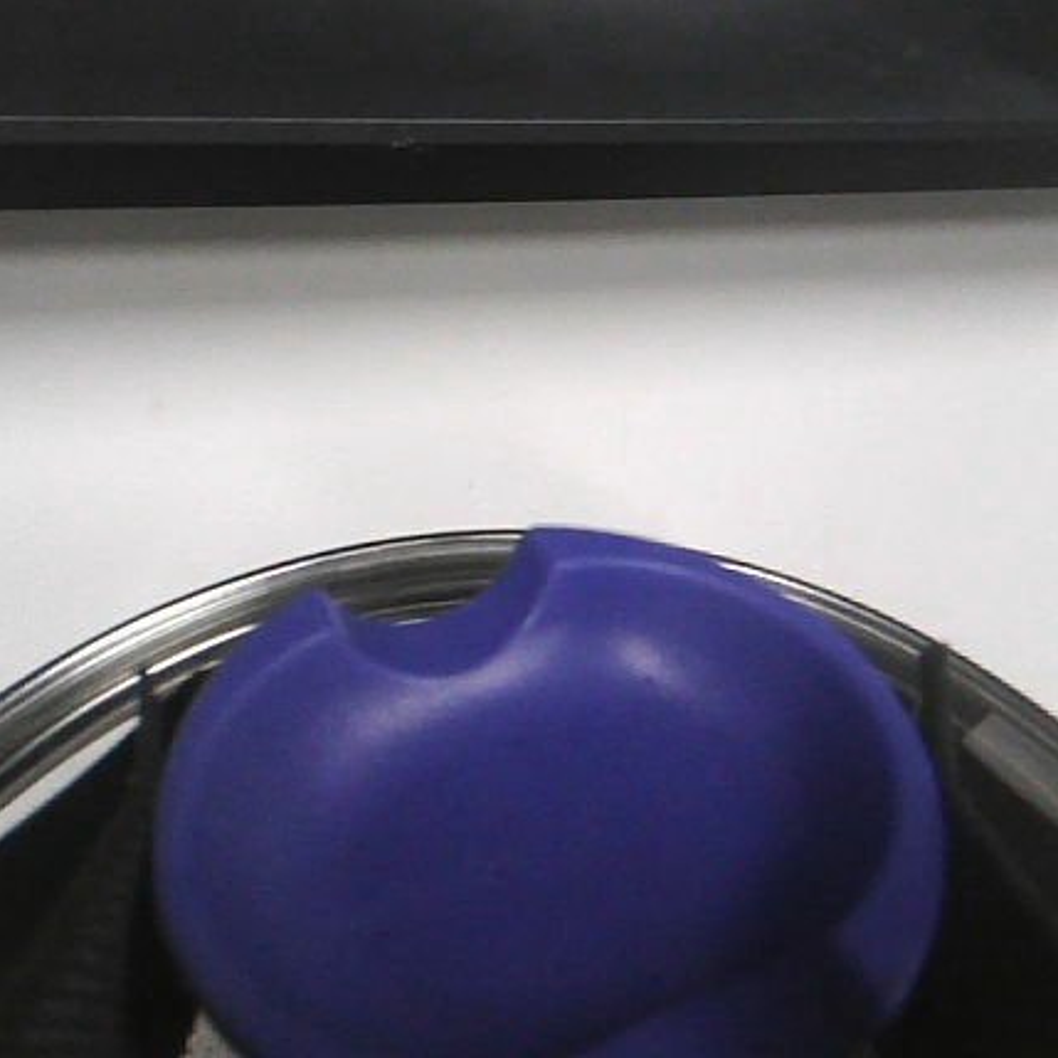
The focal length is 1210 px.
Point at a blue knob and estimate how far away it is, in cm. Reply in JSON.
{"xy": [610, 810], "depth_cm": 9.0}
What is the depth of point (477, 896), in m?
0.09
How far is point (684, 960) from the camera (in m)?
0.08
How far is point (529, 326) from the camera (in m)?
0.42
